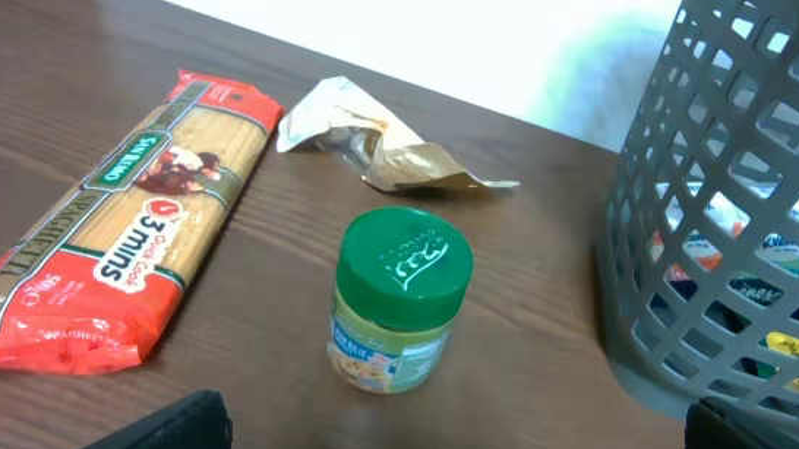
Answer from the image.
<question>lateral delta fingertips to the long red pasta packet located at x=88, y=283
Reply in plain English.</question>
<answer>I'd say 7.2in to the left.</answer>
<question>What's the approach distance from the fingertips to the beige wrapper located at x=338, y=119? Reply in plain English.</question>
<answer>13.5in along the approach axis.</answer>
<question>Can you tell me the distance from the gripper's fingers to the green-lidded jar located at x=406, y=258? Reply in plain English.</question>
<answer>Looks like 5.4in.</answer>
